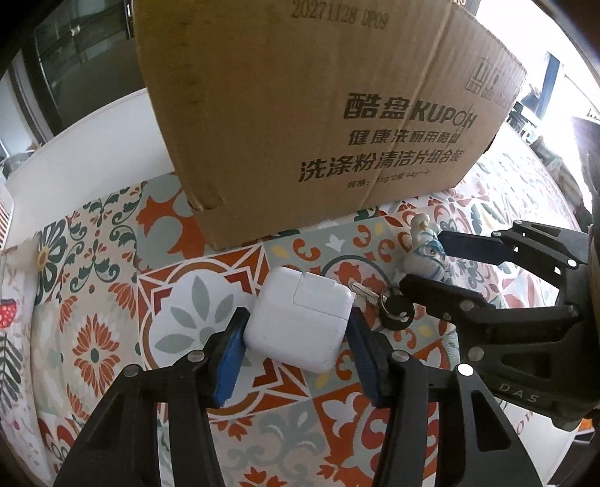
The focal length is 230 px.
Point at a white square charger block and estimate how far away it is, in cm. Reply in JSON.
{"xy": [300, 311], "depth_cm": 10.0}
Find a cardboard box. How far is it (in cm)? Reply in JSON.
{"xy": [296, 114], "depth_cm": 7.1}
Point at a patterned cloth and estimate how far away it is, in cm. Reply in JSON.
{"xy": [134, 286], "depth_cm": 12.6}
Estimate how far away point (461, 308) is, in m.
0.086
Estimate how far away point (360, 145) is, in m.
0.097
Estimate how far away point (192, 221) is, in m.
0.152
